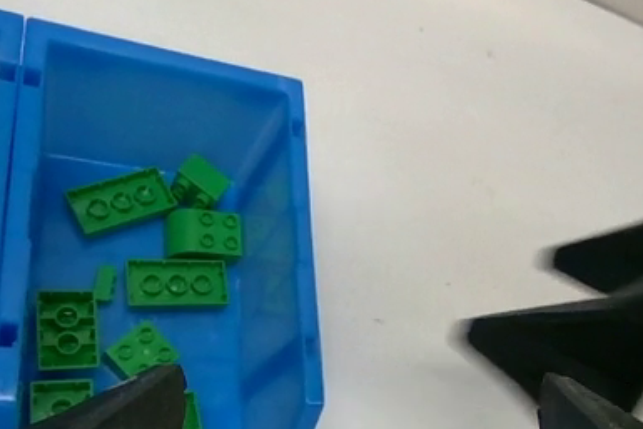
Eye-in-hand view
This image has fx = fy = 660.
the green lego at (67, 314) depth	38.4 centimetres
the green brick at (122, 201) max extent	6.2 centimetres
